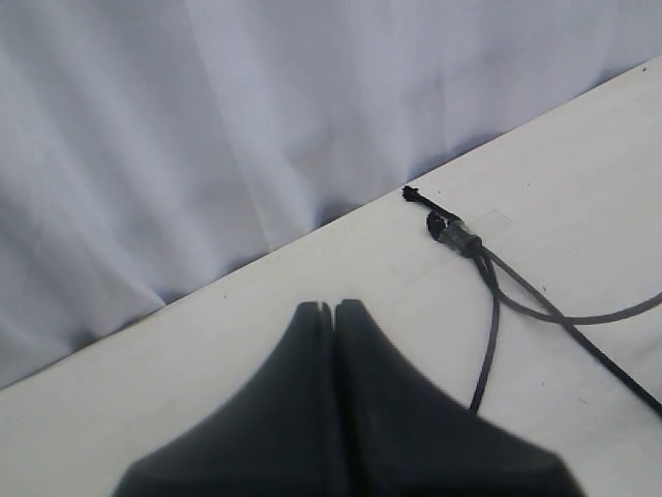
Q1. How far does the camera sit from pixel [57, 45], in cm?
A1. 37.9 centimetres

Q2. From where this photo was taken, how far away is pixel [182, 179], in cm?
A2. 49.4 centimetres

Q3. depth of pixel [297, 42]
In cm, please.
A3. 46.6 centimetres

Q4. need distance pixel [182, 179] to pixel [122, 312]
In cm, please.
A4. 16.5 centimetres

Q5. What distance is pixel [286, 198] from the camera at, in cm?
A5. 56.6 centimetres

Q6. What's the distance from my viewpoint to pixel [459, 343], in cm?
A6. 46.8 centimetres

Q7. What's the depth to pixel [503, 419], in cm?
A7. 41.1 centimetres

